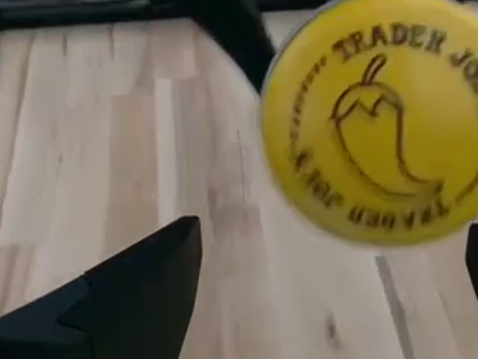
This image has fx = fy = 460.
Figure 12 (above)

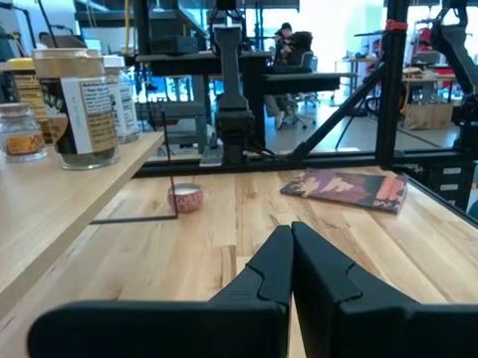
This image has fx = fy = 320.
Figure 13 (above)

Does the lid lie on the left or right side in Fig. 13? Left.
